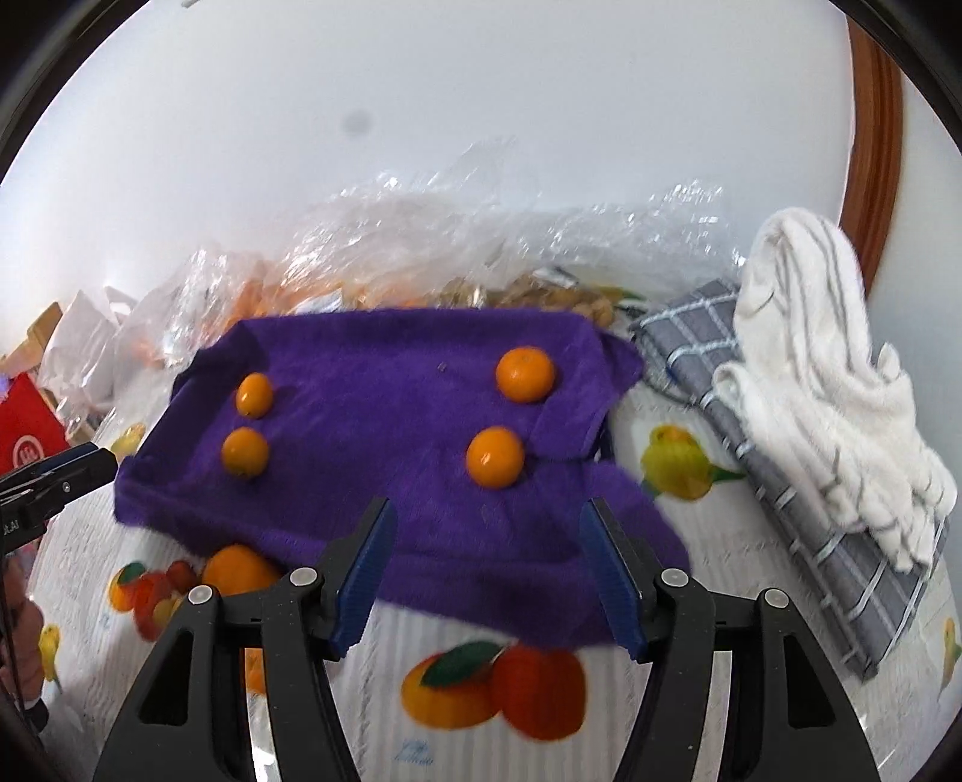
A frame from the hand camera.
(1) Let me check the distance from the purple towel seen at (382,400) to the large orange seen at (526,370). Roughly is fine.
Solution: 11 centimetres.
(2) Planning a pinch grasp on the large orange seen at (526,370): how wide is it? Roughly is fine.
Solution: 4 centimetres.
(3) From this vantage point, how far off is the large orange seen at (526,370)? Roughly is fine.
Solution: 24 centimetres.
